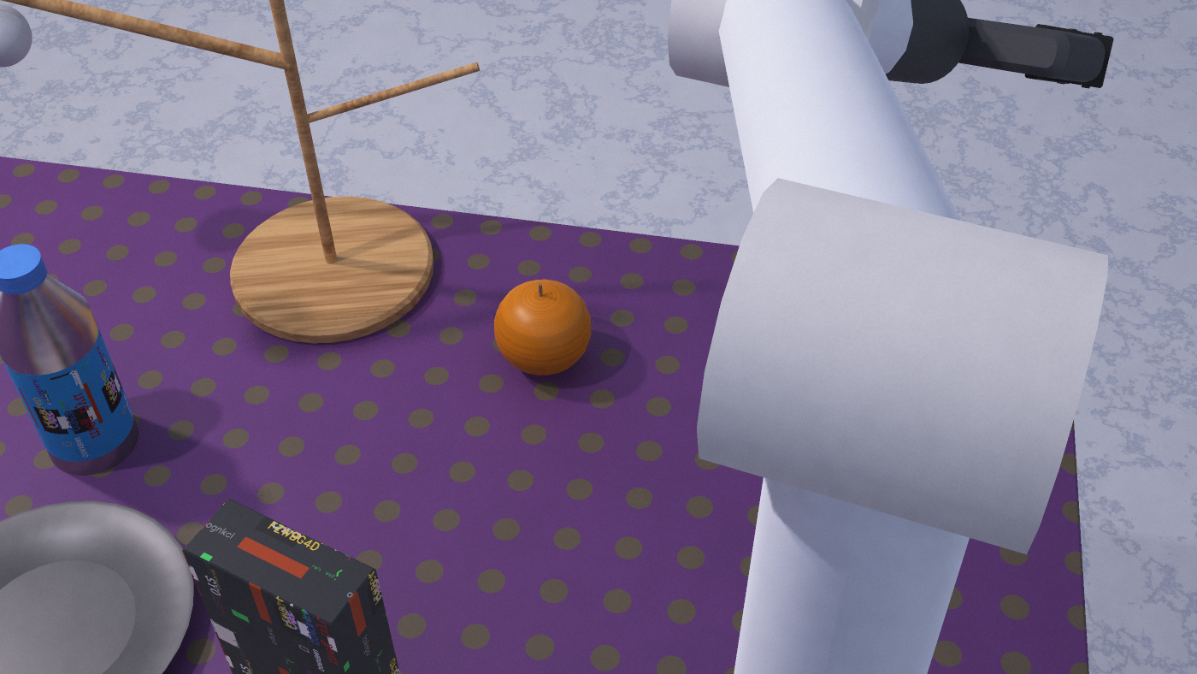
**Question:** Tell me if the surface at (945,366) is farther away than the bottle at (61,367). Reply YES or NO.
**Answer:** NO

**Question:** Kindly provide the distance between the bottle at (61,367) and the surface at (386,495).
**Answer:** about 217 mm

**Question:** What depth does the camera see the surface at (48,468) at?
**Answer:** about 919 mm

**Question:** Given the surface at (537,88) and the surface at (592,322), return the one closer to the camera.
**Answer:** the surface at (592,322)

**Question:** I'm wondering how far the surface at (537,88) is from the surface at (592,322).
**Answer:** about 1325 mm

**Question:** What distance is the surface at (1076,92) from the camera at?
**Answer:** about 2240 mm

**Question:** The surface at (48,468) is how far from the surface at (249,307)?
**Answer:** about 179 mm

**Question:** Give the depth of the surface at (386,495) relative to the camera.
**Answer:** about 900 mm

